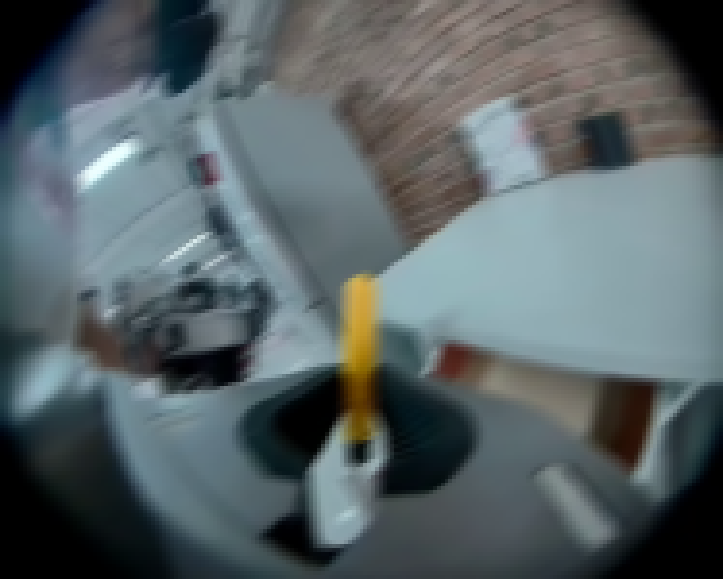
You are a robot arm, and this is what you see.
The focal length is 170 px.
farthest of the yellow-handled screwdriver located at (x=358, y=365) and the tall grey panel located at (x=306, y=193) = tall grey panel
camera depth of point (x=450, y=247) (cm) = 23
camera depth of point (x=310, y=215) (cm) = 52
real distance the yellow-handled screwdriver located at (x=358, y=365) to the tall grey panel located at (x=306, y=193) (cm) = 57
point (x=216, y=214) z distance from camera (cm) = 79
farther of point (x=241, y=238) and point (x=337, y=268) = point (x=241, y=238)
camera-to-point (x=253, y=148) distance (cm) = 41
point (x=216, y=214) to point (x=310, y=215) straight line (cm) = 77
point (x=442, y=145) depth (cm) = 47
